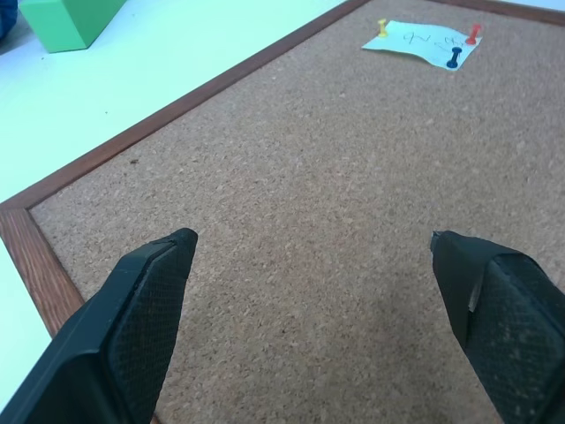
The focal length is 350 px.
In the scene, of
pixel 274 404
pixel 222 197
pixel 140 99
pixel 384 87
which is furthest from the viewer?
pixel 140 99

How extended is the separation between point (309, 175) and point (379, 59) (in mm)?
129

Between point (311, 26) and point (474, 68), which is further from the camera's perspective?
point (311, 26)

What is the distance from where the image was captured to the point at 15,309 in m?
0.165

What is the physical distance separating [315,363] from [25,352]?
127mm

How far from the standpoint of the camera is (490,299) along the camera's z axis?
7.3 cm

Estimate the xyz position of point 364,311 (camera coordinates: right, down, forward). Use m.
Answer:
(0.032, 0.039, 0.138)

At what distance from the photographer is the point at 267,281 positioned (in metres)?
0.153

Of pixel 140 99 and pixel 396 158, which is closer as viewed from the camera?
pixel 396 158

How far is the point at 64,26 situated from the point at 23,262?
11.55 inches

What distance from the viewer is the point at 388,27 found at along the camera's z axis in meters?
0.287

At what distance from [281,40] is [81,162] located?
188mm

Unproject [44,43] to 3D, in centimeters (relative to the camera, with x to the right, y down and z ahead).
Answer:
(-25.5, -18.3, 36.7)

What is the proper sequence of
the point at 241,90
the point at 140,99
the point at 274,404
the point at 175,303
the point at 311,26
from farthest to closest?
the point at 311,26 > the point at 140,99 > the point at 241,90 > the point at 274,404 > the point at 175,303

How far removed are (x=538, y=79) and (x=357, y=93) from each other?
11.3cm

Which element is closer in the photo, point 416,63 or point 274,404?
point 274,404

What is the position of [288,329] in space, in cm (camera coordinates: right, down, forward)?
(0.2, 4.6, 13.8)

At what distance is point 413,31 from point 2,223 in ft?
1.035

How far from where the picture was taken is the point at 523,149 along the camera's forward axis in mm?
182

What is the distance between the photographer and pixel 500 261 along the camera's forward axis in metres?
0.072

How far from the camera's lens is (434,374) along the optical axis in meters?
0.120

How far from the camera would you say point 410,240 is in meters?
0.156

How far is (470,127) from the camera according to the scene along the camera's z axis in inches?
7.79
